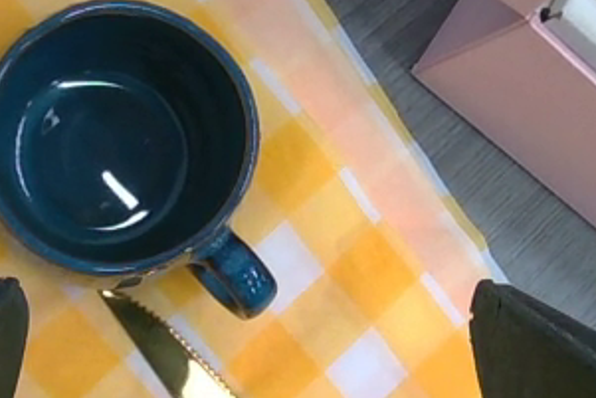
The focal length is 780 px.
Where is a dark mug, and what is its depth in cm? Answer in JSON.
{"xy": [117, 115], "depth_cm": 26.6}
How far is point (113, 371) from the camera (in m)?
0.262
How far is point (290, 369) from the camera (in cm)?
28.0
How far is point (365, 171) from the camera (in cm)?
29.2
